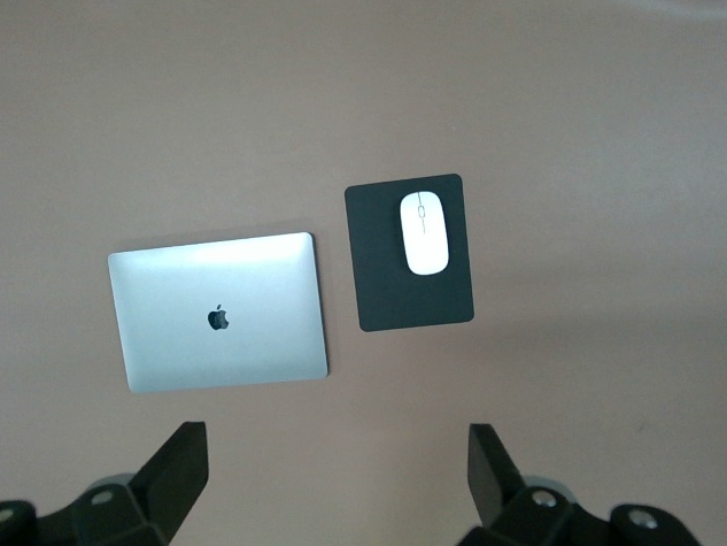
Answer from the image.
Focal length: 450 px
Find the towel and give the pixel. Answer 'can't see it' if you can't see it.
can't see it
